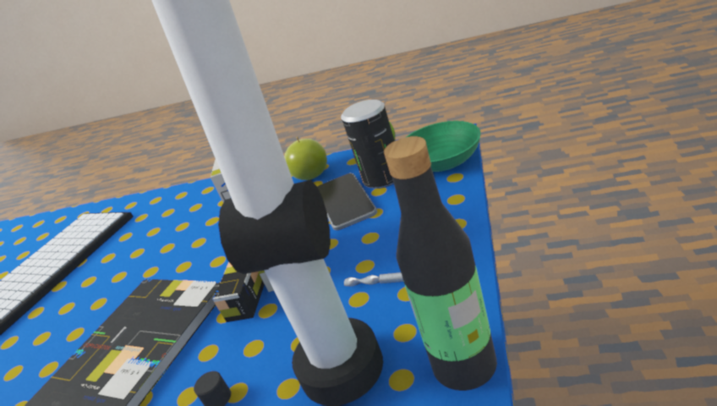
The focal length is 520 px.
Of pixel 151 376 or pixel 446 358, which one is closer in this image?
pixel 446 358

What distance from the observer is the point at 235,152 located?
0.373m

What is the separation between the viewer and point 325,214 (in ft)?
1.453

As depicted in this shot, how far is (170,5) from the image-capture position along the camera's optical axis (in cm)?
33.6

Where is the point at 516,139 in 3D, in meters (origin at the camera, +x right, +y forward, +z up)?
(0.640, 2.094, 0.259)

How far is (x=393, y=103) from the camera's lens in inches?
110.20

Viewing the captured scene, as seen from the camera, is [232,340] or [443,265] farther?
[232,340]

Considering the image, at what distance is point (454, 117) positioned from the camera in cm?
243.5

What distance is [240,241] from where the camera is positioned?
0.396 m

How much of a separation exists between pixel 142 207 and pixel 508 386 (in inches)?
31.07

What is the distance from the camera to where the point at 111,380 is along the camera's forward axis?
581 millimetres

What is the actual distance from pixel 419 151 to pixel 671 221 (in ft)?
4.561

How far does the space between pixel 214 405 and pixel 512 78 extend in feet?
8.020

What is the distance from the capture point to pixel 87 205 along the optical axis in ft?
3.567

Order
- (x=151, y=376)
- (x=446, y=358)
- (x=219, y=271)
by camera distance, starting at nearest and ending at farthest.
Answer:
1. (x=446, y=358)
2. (x=151, y=376)
3. (x=219, y=271)

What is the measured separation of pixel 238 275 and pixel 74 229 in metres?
0.500

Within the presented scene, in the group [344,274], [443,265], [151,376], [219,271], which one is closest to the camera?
[443,265]

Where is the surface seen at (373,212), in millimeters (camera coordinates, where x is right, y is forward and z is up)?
(21, 730, -14)

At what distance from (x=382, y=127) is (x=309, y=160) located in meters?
0.157

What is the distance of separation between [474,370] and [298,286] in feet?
0.549

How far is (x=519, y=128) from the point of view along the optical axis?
215.7cm

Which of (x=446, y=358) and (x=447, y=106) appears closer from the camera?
(x=446, y=358)

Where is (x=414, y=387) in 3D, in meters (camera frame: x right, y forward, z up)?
(0.052, 0.473, -0.169)
